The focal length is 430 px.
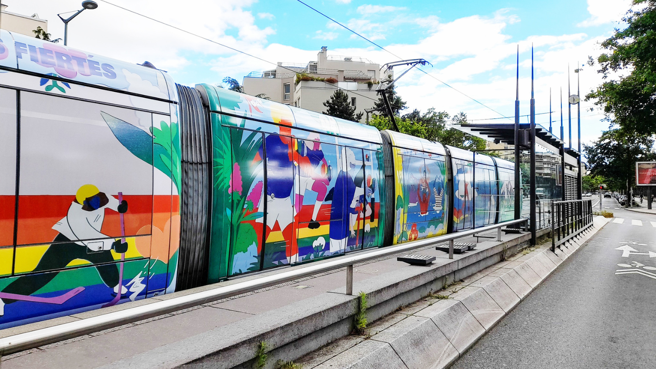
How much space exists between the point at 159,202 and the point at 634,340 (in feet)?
19.1

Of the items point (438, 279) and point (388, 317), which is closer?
point (388, 317)

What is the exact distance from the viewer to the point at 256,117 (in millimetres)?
5801

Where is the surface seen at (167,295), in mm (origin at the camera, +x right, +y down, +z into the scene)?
(-1637, 1131, 4391)

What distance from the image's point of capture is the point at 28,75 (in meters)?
3.62

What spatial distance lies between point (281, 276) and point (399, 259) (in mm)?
3775

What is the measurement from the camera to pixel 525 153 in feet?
45.5

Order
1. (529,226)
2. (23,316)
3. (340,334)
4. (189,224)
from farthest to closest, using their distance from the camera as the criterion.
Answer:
(529,226) > (189,224) > (340,334) > (23,316)

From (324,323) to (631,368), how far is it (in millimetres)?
3289

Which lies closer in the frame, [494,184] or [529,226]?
[529,226]

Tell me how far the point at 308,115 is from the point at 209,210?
8.73 feet

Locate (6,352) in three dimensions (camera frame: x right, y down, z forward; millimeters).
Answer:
(-1209, 632, 1620)

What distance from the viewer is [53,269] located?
140 inches

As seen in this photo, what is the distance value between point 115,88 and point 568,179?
73.4ft

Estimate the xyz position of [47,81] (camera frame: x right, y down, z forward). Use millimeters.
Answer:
(-2441, -897, 3744)

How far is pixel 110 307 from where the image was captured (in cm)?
383

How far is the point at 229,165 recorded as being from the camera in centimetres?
525

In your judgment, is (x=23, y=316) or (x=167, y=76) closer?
(x=23, y=316)

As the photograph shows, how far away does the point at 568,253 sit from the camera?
13.0 meters

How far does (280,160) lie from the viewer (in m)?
6.05

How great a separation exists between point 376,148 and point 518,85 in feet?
22.1

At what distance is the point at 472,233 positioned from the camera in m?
6.89

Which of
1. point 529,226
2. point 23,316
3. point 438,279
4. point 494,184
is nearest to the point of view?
point 23,316
